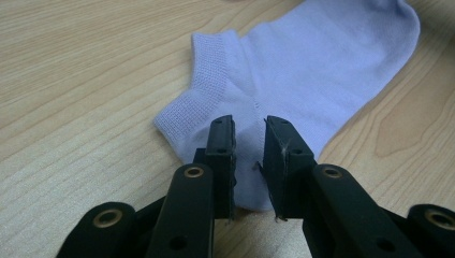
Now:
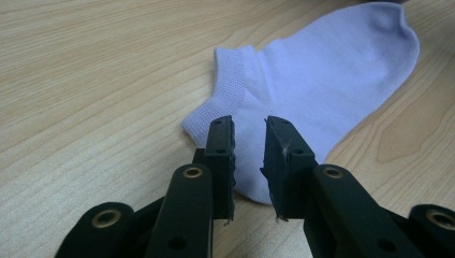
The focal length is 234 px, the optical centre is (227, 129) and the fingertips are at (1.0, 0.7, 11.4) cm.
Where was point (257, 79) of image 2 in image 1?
[240, 67]
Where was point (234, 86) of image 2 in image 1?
[214, 77]
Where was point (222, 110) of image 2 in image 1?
[200, 104]
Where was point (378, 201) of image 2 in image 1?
[377, 201]
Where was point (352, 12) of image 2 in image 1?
out of view
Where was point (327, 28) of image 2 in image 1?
[318, 9]
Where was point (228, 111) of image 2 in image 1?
[207, 105]
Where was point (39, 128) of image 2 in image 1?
out of view
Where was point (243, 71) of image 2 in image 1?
[224, 59]
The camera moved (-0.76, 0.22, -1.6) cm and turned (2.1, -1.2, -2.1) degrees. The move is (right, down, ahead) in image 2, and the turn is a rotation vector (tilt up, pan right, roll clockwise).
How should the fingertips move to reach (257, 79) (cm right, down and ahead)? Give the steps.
In image 1: (240, 67)
Lens distortion: small
Corrected for the turn = (240, 67) rotated by (-2.1, 1.2, 2.1) degrees = (247, 77)
Shift in x = 247 − 257 = -10 px
Pixels from centre = 247 − 227 = 20 px
Depth = (focal length × move right − pixels from centre × move ahead) ÷ shift = (234 × (-0.76) − 20 × (-1.6)) ÷ (-10) = (-177.84 − (-32)) ÷ (-10) = -145.84 ÷ (-10) = 14.6 cm
Right of the camera = (x − centre x) × depth ÷ focal length = (257 − 227) × 14.6 ÷ 234 = 1.9 cm
Down from the camera = (y − centre y) × depth ÷ focal length = (79 − 129) × 14.6 ÷ 234 = -3.1 cm
From the fingertips = (right, down, depth) − fingertips = (1.9, -3.1, 14.6) − (1.0, 0.7, 11.4) = (0.9, -3.8, 3.2) cm
Would the fingertips close on that exact spot? no
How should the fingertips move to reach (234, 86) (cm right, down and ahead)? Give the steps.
In image 1: (214, 77)
Lens distortion: small
Corrected for the turn = (214, 77) rotated by (-2.1, 1.2, 2.1) degrees = (221, 86)
Shift in x = 221 − 234 = -13 px
Pixels from centre = 221 − 227 = -6 px
Depth = (focal length × move right − pixels from centre × move ahead) ÷ shift = (234 × (-0.76) − (-6) × (-1.6)) ÷ (-13) = (-177.84 − 9.6) ÷ (-13) = -187.44 ÷ (-13) = 14.4 cm
Right of the camera = (x − centre x) × depth ÷ focal length = (234 − 227) × 14.4 ÷ 234 = 0.4 cm
Down from the camera = (y − centre y) × depth ÷ focal length = (86 − 129) × 14.4 ÷ 234 = -2.6 cm
From the fingertips = (right, down, depth) − fingertips = (0.4, -2.6, 14.4) − (1.0, 0.7, 11.4) = (-0.6, -3.3, 3.0) cm
Would the fingertips close on that exact spot? no
